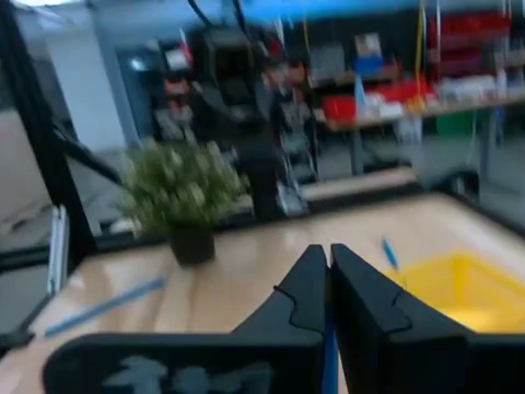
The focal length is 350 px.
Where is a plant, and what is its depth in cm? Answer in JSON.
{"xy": [184, 185], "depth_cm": 50.8}
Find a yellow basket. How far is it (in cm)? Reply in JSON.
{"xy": [463, 288], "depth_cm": 41.2}
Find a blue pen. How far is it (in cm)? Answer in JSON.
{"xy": [152, 285], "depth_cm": 54.7}
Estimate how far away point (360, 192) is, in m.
0.775
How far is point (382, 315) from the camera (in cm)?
6.3
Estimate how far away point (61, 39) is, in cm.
439.3
